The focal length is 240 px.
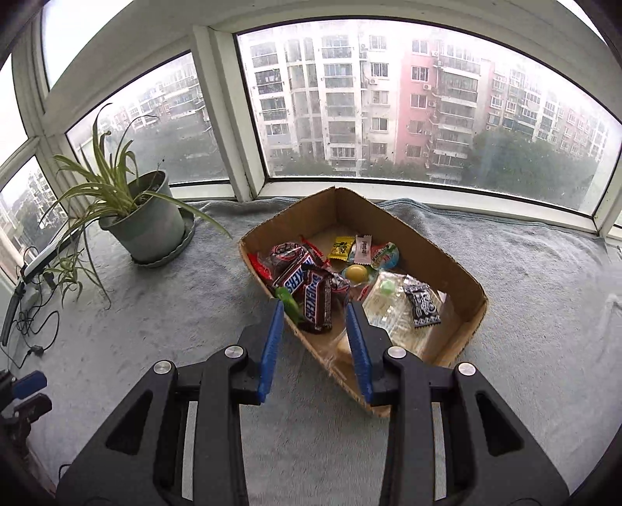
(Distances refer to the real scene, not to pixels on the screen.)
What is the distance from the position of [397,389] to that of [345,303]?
19.9cm

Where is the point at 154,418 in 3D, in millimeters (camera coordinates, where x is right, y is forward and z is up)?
(-44, 43, -48)

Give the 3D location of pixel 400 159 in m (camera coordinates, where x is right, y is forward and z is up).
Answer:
(0.149, 0.368, 0.145)

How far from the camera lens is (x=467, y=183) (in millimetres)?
361

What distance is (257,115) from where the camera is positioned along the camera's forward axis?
352mm

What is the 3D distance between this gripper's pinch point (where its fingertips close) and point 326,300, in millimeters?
122

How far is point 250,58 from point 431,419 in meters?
0.423

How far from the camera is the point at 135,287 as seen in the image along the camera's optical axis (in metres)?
0.331

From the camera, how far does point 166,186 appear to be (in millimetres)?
328

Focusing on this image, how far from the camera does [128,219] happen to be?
0.274 m

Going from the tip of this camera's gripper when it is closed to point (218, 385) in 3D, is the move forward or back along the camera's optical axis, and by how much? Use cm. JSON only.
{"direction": "back", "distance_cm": 6.9}

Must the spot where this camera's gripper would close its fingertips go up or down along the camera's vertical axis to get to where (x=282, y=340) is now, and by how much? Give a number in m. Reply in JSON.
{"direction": "down", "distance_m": 0.071}

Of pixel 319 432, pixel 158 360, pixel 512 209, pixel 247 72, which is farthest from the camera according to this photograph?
pixel 512 209

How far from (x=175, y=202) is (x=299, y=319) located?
0.240m

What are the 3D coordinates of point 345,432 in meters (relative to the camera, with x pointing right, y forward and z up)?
(0.033, 0.180, -0.182)

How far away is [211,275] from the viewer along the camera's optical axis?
1.093ft

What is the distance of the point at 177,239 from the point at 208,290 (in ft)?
0.429

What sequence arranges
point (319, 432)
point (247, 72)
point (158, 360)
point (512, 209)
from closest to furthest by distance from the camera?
point (319, 432)
point (158, 360)
point (247, 72)
point (512, 209)

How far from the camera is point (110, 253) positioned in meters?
0.400

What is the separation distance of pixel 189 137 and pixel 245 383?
476 mm

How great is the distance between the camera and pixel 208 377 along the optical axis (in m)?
0.063

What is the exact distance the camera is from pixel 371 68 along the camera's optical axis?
267mm

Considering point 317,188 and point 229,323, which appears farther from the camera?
point 317,188

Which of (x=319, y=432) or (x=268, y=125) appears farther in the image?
(x=268, y=125)

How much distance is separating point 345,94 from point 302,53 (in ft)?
0.303

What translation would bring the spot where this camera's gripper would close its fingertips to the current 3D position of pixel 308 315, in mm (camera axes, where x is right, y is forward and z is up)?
(-6, 124, -39)

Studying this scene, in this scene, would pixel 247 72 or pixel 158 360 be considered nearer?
pixel 158 360
